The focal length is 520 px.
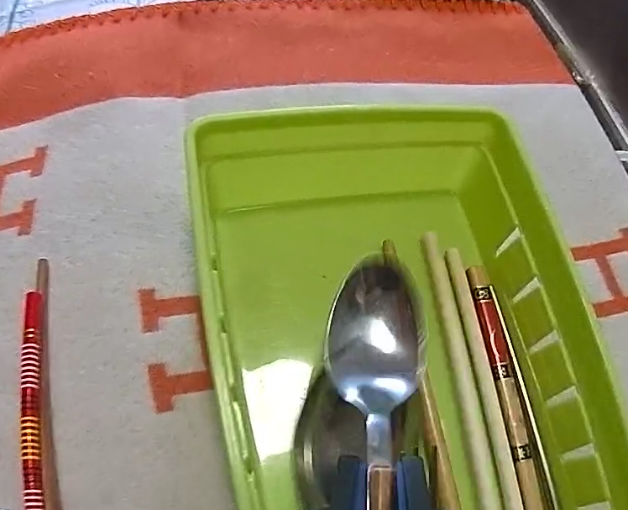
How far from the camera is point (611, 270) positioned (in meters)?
0.198

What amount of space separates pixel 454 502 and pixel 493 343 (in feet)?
0.188

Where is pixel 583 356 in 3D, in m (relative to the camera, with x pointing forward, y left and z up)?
(0.140, -0.082, -0.030)

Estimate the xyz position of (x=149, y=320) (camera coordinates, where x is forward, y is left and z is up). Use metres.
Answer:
(0.168, 0.056, -0.021)

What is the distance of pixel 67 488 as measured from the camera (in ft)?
0.451

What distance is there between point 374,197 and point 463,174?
0.121 ft

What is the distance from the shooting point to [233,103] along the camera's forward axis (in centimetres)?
22.0

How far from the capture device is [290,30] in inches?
9.81

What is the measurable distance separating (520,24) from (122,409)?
0.947ft

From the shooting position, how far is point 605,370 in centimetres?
13.0

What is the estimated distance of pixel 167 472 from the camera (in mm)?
144

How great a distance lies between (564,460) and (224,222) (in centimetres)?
14.5

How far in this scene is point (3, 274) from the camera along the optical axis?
16.9 cm

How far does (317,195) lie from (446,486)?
0.112m

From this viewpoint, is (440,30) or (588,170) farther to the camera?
(440,30)

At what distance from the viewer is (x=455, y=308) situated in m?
0.177

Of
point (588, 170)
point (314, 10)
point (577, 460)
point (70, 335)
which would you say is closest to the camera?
point (577, 460)

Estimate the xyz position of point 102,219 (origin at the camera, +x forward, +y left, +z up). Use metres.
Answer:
(0.184, 0.080, 0.015)

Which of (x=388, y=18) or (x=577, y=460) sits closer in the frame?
(x=577, y=460)

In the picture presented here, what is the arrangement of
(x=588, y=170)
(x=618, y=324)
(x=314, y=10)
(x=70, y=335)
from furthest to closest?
(x=314, y=10)
(x=588, y=170)
(x=618, y=324)
(x=70, y=335)

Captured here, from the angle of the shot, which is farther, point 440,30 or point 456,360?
point 440,30

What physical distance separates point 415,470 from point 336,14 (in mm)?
238

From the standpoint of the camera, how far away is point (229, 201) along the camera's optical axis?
185 mm
